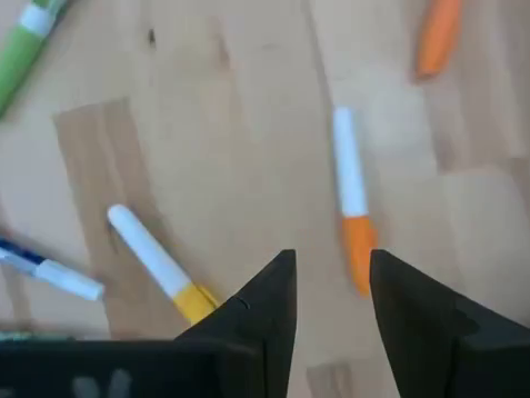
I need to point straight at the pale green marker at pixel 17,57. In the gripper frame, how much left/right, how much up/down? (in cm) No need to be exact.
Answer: Left: 14 centimetres / up: 6 centimetres.
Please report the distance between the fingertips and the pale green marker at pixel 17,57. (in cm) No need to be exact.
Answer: Approx. 17 centimetres.
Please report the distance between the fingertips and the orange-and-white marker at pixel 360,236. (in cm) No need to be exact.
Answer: Approx. 6 centimetres.
